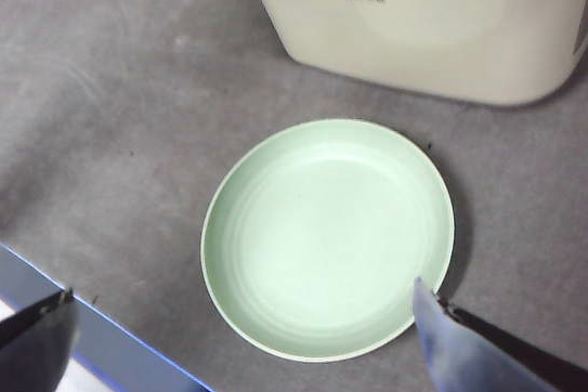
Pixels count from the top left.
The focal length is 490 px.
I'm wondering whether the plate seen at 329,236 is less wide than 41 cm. Yep
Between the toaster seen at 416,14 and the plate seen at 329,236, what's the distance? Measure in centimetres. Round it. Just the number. 17
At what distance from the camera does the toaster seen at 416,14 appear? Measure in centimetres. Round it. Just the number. 32
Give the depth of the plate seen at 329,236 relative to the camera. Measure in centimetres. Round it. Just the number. 39
